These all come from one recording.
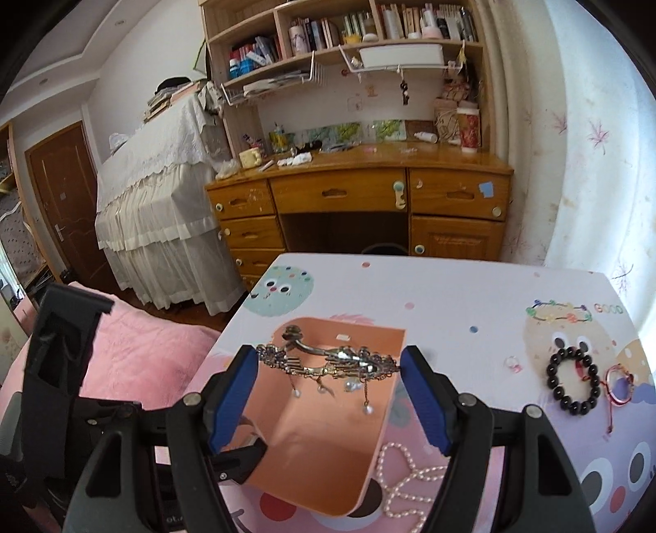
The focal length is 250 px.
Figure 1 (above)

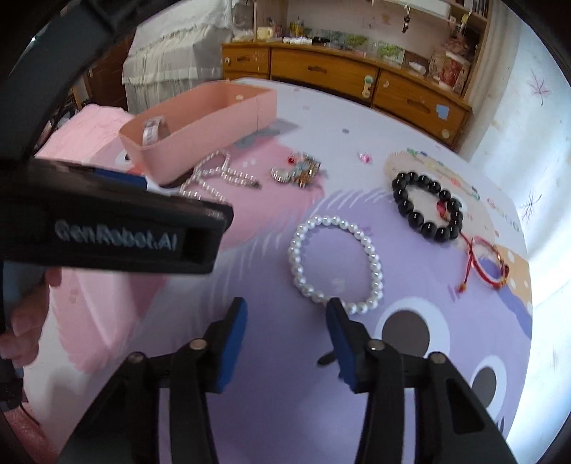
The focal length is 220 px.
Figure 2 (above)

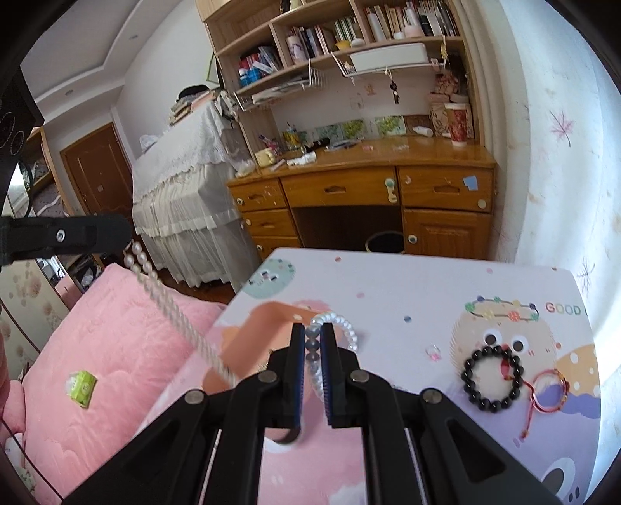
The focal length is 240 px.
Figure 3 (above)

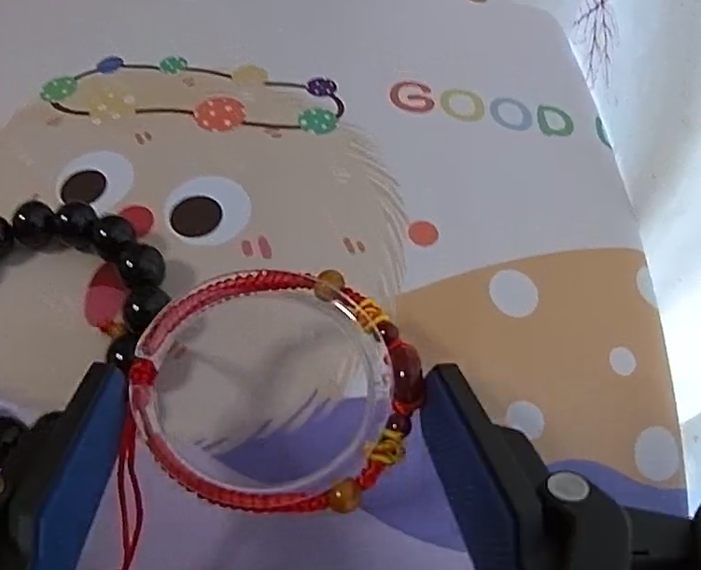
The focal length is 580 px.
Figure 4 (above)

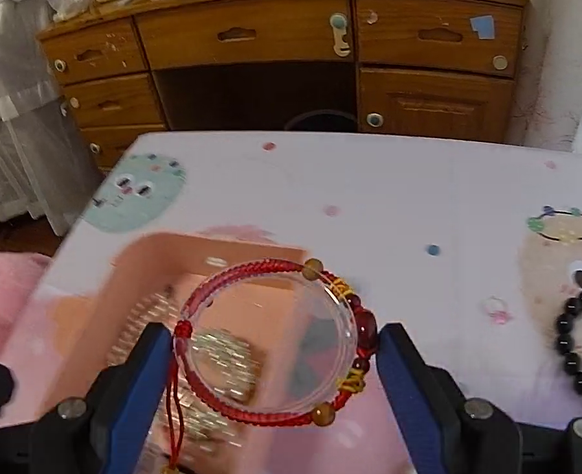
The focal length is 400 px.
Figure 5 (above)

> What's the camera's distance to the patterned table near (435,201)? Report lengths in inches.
12.5
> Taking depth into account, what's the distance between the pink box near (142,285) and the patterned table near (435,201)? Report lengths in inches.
9.5
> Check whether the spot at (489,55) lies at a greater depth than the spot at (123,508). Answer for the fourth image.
Yes.
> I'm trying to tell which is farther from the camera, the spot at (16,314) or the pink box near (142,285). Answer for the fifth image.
spot at (16,314)
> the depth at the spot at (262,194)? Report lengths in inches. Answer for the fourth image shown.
7.6
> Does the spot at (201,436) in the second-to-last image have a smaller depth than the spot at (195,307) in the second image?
No.
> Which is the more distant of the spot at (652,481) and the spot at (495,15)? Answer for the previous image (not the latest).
spot at (495,15)
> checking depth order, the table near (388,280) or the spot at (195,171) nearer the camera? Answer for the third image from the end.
table near (388,280)
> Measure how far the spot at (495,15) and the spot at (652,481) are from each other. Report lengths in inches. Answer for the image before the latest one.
9.3
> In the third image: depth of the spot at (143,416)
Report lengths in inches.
16.5
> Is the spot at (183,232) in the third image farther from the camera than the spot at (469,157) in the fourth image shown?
Yes.
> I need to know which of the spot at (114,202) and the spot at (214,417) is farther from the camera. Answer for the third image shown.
spot at (114,202)
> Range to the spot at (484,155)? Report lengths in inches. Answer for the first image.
27.0
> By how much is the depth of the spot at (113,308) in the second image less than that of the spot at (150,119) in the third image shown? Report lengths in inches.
64.1
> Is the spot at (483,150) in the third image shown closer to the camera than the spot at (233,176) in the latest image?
No.
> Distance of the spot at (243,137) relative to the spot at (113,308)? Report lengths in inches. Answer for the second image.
8.8
